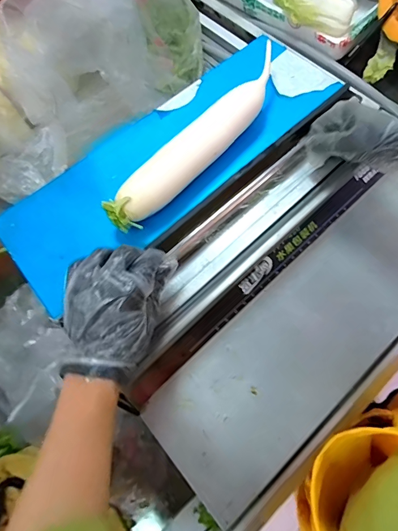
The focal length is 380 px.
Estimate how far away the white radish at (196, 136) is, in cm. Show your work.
Edge pixels: (110, 220), (271, 62)
True size: about 29.0 cm
Size in pixels = sqrt((271 - 110)^2 + (220 - 62)^2) = 226 px
Distance from the camera = focal length * true size / size in pixels = 380 * 29.0 / 226 = 48.8 cm
